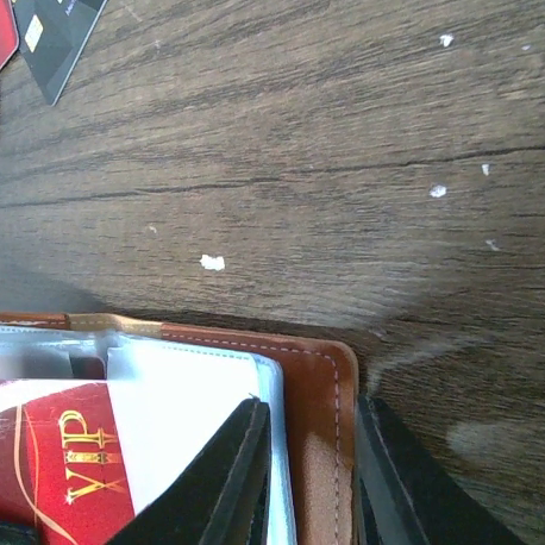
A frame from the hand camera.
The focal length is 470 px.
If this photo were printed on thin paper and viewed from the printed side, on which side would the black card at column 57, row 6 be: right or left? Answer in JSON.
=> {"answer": "left"}
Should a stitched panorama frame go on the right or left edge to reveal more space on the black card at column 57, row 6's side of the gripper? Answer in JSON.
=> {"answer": "left"}
